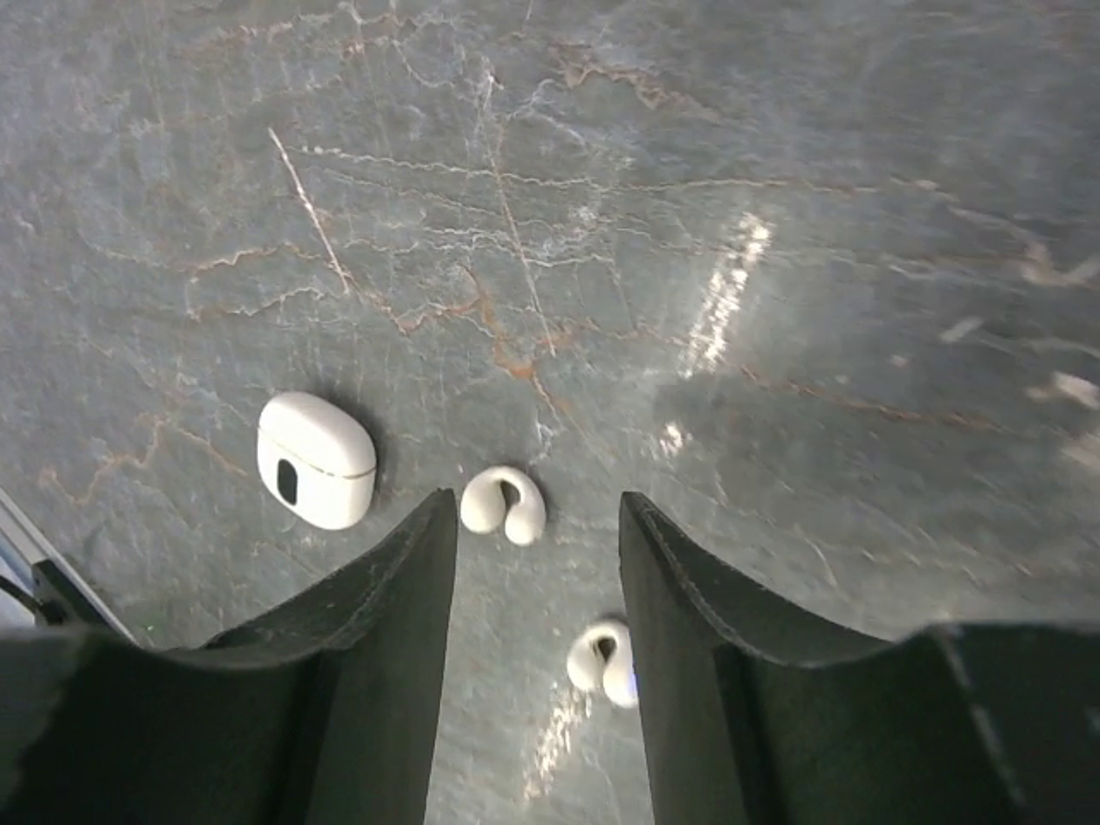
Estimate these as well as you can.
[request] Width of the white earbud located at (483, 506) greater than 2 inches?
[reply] no
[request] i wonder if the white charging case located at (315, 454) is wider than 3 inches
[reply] no
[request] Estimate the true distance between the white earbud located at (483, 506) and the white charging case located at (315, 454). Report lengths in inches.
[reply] 2.7 inches
